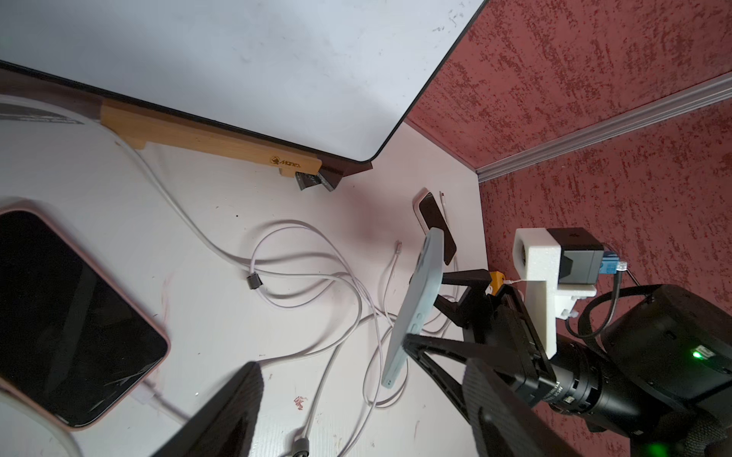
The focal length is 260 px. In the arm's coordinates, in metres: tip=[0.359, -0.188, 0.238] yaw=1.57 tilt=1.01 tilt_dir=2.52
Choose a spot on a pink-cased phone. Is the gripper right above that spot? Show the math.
Pink-cased phone: pixel (71, 317)
Where the gripper would land: (209, 332)
Gap right in the picture ≈ -0.097 m
Gap up in the picture ≈ 0.016 m
Picture right, in the arm's axes = (cos(yaw), sin(yaw)) = (cos(1.57), sin(1.57)) = (0.001, 1.000)
Picture up, in the arm's axes = (-sin(yaw), cos(yaw)) = (-1.000, 0.001)
Move = gap right × picture right + gap up × picture up = -0.097 × (0.001, 1.000) + 0.016 × (-1.000, 0.001) = (-0.016, -0.097) m
Target = tip + move = (0.359, -0.188) + (-0.016, -0.097) = (0.343, -0.285) m
Length of the move = √((-0.016)² + (-0.097)²) = 0.098 m
Lined up (within 0.02 m)? 0.098 ≥ 0.02, so no
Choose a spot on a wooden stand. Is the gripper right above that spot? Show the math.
Wooden stand: pixel (213, 143)
Where the gripper would land: (209, 332)
Gap right in the picture ≈ -0.034 m
Gap up in the picture ≈ 0.160 m
Picture right, in the arm's axes = (cos(yaw), sin(yaw)) = (cos(1.57), sin(1.57)) = (0.001, 1.000)
Picture up, in the arm's axes = (-sin(yaw), cos(yaw)) = (-1.000, 0.001)
Move = gap right × picture right + gap up × picture up = -0.034 × (0.001, 1.000) + 0.160 × (-1.000, 0.001) = (-0.160, -0.034) m
Target = tip + move = (0.359, -0.188) + (-0.160, -0.034) = (0.199, -0.222) m
Length of the move = √((-0.160)² + (-0.034)²) = 0.164 m
Lined up (within 0.02 m)? 0.164 ≥ 0.02, so no
